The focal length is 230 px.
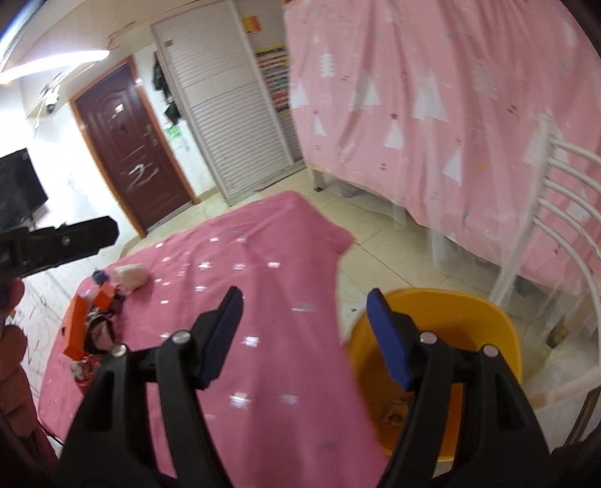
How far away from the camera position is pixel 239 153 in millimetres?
1990

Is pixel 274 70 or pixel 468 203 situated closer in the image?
pixel 468 203

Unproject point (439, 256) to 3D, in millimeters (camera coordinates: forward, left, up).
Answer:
(944, -626, -93)

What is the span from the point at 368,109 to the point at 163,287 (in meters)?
1.14

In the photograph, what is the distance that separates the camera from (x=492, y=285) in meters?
0.80

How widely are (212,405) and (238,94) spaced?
2170mm

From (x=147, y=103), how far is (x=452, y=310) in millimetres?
2842

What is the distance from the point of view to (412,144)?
0.87 meters

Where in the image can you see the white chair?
[564, 210]

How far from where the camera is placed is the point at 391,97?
2.798ft

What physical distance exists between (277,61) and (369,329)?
7.713 feet

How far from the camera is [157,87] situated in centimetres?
140.4

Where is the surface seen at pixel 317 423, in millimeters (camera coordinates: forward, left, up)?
(108, -8, -115)

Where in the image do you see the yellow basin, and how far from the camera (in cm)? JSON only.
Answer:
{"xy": [484, 322], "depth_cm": 23.3}

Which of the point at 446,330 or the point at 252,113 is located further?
the point at 252,113

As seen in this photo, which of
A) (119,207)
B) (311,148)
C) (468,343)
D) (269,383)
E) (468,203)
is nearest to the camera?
(269,383)

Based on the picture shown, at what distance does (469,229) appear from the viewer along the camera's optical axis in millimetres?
723

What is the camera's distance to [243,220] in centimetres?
31.8

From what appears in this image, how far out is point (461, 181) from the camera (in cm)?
70.1
